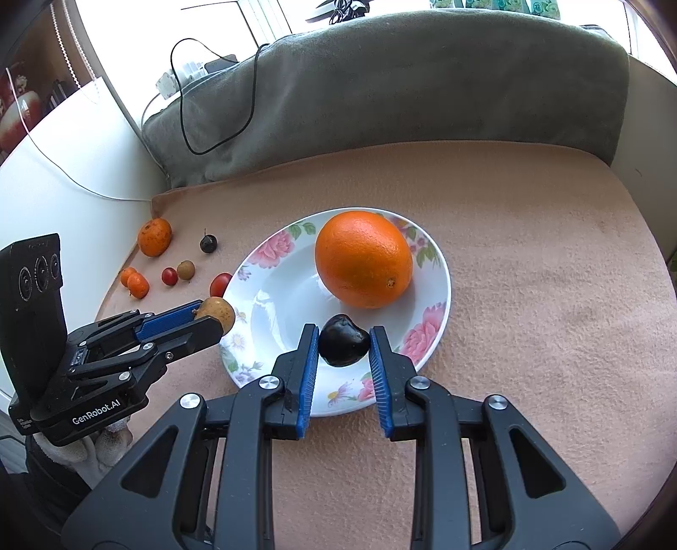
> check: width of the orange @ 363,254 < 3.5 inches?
Yes
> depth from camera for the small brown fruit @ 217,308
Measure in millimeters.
154 millimeters
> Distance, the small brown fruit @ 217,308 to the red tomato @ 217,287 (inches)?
3.7 inches
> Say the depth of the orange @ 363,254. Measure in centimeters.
15.5 centimeters
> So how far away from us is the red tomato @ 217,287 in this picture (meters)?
0.238 meters
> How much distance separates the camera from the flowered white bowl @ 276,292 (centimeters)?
22.7 centimeters
